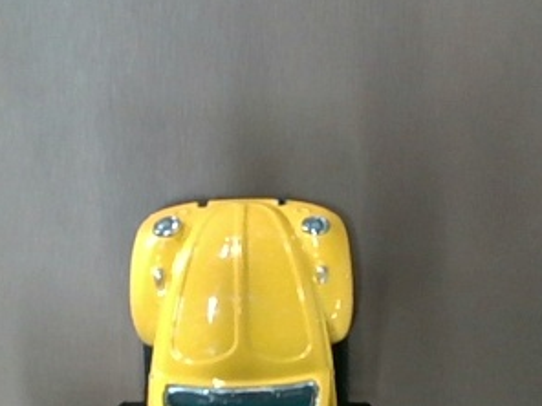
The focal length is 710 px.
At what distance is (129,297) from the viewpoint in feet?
0.544

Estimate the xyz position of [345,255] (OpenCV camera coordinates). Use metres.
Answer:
(0.016, 0.011, 0.150)

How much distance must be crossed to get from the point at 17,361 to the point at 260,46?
92mm

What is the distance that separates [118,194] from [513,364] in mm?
101

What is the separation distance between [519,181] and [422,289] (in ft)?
0.110

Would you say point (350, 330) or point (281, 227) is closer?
point (281, 227)

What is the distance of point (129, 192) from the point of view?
16.3 centimetres

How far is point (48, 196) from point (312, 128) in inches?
2.45

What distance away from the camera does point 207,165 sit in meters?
0.163

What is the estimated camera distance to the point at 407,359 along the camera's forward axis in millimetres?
167

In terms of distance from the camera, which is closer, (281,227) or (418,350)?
(281,227)

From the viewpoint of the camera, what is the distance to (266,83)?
0.527 ft

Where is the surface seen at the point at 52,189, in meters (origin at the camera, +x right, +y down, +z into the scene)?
(-0.050, -0.003, 0.163)

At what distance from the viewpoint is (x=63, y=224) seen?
6.46 inches

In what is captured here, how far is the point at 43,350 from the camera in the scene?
0.167 m

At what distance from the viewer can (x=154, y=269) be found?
148 mm

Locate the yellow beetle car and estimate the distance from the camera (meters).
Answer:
[240, 357], 0.139 meters
